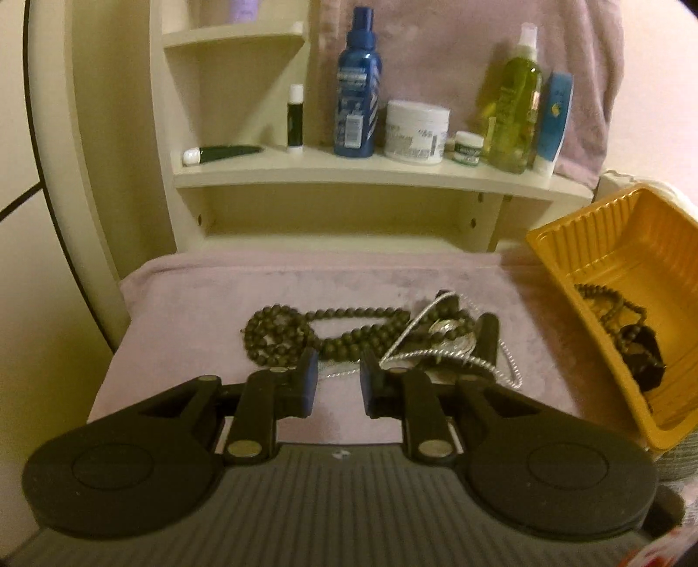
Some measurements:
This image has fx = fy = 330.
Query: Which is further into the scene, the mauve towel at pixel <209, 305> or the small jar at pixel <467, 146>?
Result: the small jar
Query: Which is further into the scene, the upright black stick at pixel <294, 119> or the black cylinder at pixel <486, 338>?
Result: the upright black stick
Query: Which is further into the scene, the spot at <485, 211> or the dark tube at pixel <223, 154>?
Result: the spot at <485, 211>
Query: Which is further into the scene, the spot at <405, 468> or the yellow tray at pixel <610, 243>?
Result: the yellow tray at pixel <610, 243>
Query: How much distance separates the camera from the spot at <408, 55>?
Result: 276 mm
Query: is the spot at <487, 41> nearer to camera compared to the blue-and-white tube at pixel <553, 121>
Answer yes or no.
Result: yes
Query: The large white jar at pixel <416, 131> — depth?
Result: 281 mm
